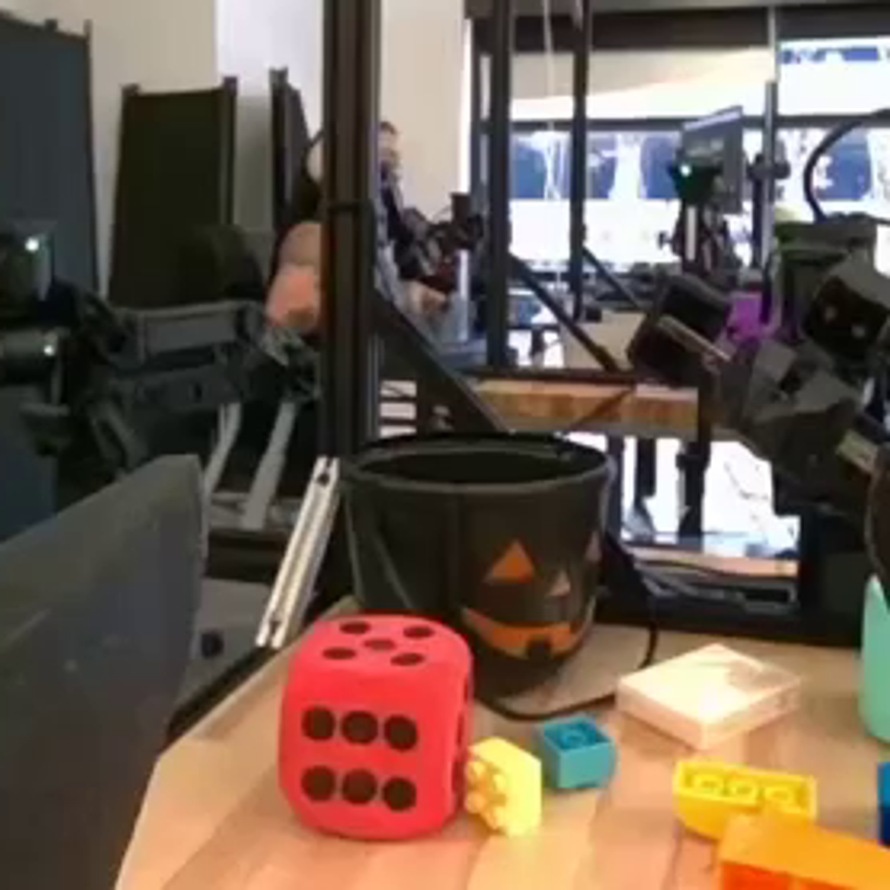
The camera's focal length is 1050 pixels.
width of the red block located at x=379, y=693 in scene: 86 mm
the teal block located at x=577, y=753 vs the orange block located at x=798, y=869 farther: The teal block
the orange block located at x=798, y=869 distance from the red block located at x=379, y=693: 189 mm
